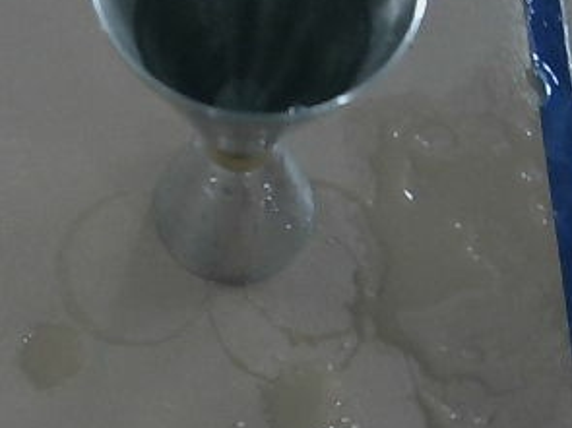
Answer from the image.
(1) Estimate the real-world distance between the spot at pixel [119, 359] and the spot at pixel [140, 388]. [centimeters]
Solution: 0.9 centimeters
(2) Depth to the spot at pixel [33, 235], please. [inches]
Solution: 9.1 inches
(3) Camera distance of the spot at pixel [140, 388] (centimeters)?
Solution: 22.2 centimeters
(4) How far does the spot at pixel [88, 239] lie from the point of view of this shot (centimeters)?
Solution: 23.2 centimeters
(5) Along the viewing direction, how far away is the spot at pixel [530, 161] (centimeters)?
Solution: 24.8 centimeters
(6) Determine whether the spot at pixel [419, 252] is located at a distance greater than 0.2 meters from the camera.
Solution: yes
